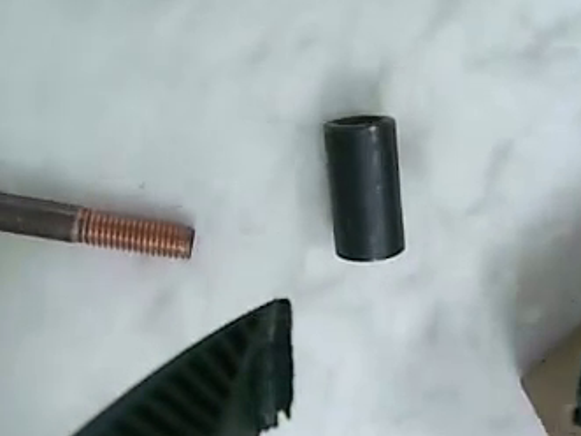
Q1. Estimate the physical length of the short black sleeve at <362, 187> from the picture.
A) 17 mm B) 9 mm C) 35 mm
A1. C

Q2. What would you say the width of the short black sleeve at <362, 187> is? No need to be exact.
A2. 17 mm

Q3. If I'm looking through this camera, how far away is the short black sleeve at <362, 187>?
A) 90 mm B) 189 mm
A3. B

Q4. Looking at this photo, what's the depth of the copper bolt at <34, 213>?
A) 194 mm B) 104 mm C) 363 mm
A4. A

